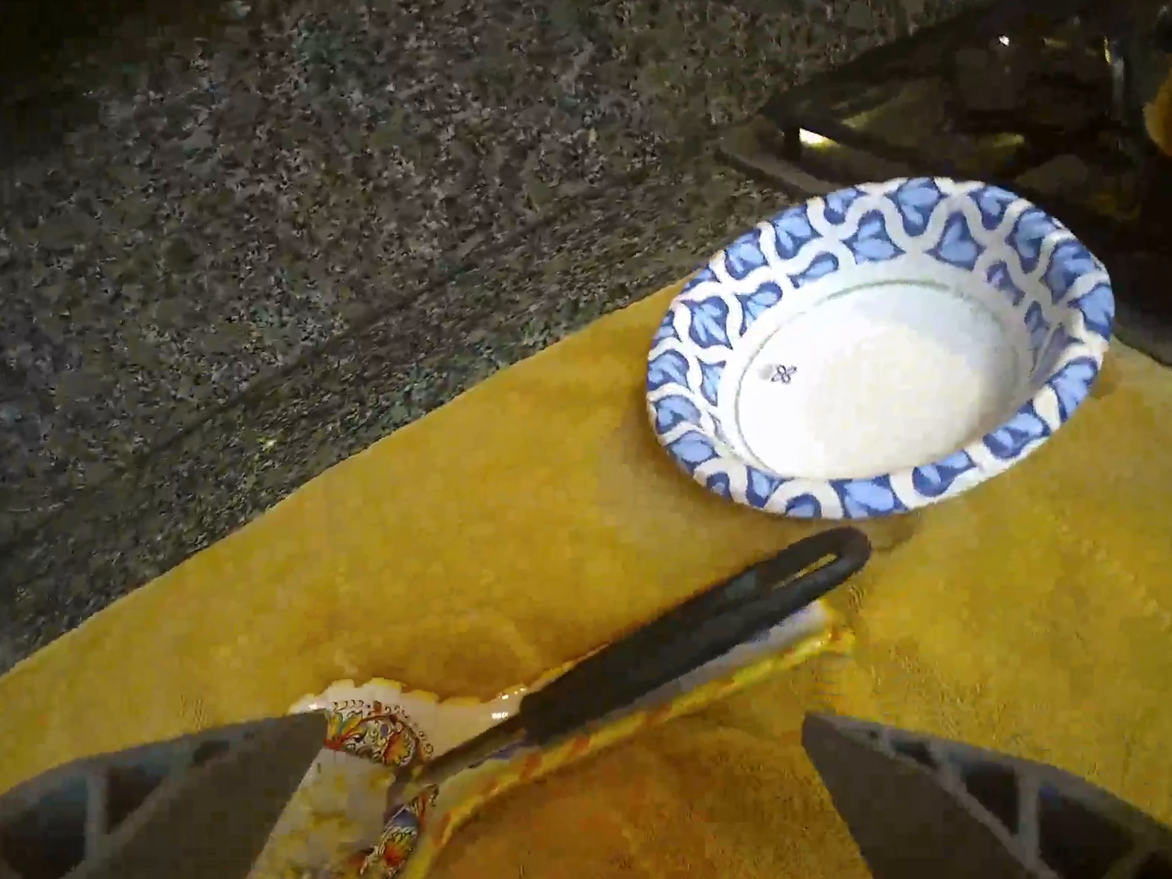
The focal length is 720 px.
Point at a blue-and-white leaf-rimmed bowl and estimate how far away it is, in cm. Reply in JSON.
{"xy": [889, 343], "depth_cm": 32.1}
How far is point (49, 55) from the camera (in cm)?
40.8
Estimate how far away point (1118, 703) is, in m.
0.19
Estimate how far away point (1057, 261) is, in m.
0.25
